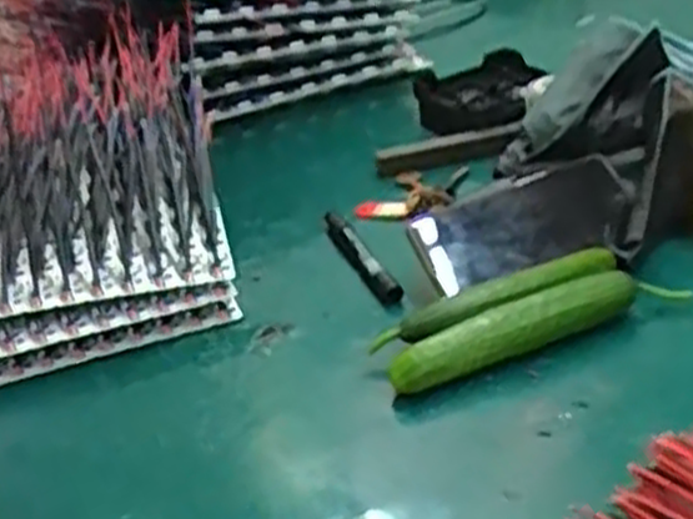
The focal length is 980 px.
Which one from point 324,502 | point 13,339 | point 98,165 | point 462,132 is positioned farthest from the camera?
point 462,132

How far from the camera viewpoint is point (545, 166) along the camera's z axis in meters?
0.711

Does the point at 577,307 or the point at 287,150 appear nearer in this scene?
the point at 577,307

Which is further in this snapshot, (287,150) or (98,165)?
(287,150)

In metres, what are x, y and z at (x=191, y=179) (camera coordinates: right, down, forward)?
(-0.121, -0.063, 0.768)

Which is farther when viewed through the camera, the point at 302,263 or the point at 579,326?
the point at 302,263

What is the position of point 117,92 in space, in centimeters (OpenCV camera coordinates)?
(-19.6, -14.3, 84.1)

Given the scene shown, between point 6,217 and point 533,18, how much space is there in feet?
2.673

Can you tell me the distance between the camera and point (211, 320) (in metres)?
0.674

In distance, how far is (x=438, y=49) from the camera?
1.169m

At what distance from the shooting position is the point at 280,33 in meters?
0.991

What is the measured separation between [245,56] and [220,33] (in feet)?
0.135

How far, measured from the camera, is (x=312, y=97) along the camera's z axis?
1.051 metres

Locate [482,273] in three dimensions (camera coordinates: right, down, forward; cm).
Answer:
(9.2, 1.0, 66.1)

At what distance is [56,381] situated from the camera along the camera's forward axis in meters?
0.647

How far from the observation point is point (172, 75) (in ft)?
2.913

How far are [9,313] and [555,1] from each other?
35.64 inches

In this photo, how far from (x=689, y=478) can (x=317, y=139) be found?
66.9 cm

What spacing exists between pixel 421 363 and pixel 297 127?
526 mm

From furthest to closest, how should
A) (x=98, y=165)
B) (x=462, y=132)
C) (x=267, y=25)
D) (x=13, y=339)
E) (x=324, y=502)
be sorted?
(x=267, y=25)
(x=462, y=132)
(x=98, y=165)
(x=13, y=339)
(x=324, y=502)

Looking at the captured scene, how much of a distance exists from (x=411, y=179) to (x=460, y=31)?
0.433 meters

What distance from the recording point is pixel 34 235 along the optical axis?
710mm

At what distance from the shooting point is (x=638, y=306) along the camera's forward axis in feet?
2.031
